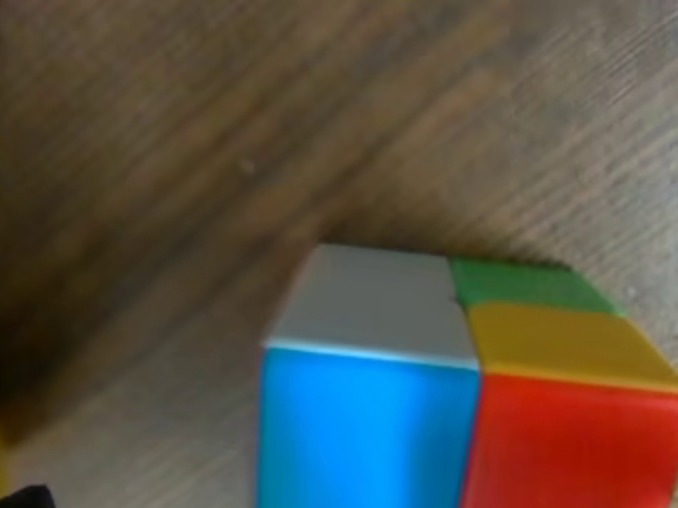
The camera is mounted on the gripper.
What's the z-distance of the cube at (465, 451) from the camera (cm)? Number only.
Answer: 7.3
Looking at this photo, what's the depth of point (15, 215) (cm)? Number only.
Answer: 12.5
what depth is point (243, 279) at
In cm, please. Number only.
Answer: 12.4
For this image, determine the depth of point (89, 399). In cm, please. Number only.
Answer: 13.3
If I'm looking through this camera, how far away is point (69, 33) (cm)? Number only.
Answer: 11.6
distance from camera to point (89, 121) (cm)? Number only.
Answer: 12.0
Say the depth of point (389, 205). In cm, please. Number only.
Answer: 11.8
